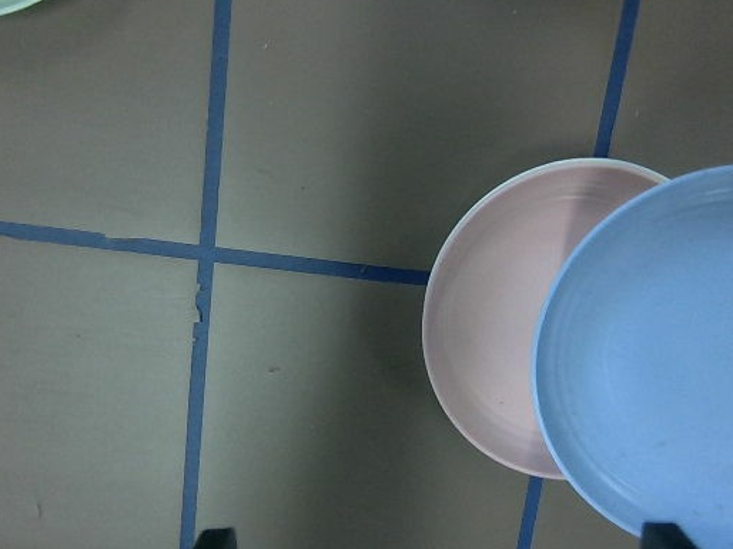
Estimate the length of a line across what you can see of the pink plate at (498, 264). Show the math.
Real size ≈ 18.7 cm
Opposite edges: (472, 442), (571, 160)
Size in pixels = √((571 − 472)² + (442 − 160)²) = 299 px
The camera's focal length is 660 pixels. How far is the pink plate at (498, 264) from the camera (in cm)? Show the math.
Distance = focal length × real size ÷ size in pixels = 660 × 18.7 ÷ 299 = 41.3 cm
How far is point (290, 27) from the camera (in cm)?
39.9
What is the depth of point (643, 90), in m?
0.414
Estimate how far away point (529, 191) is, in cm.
40.4
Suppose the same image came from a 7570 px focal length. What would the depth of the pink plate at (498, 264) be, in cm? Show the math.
Distance = focal length × real size ÷ size in pixels = 7570 × 18.7 ÷ 299 = 473.4 cm
